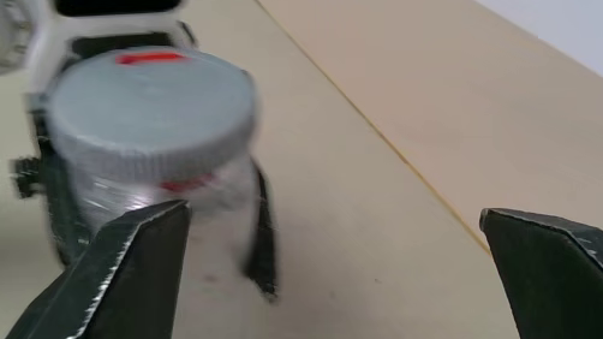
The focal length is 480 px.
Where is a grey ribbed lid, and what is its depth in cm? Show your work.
Location: (135, 116)
Edge pixels: (48, 114), (255, 114)
Span in pixels = 255 - 48 = 207 px
True span ≈ 4.8 cm
Distance = focal length * true span / span in pixels = 480 * 4.8 / 207 = 11.1 cm
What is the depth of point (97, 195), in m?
0.11
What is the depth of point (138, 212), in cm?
9.1
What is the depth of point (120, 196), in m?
0.11
